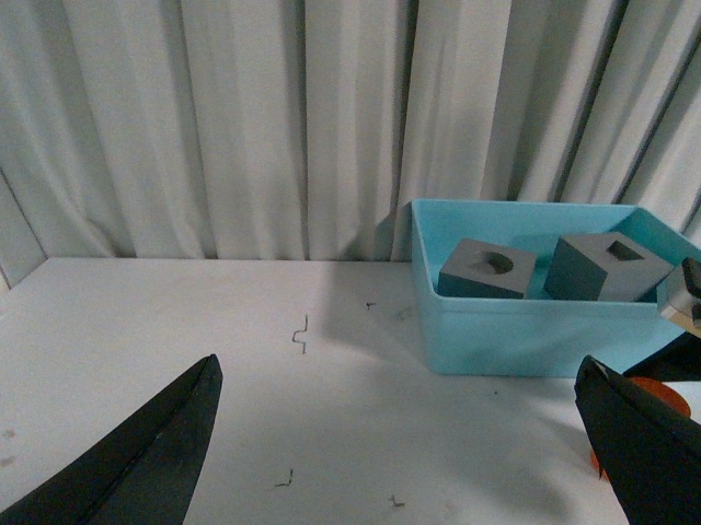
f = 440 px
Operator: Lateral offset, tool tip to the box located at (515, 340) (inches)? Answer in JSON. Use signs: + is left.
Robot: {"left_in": -6.1}
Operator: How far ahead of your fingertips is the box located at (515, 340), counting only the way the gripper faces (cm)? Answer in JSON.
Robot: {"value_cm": 25.9}
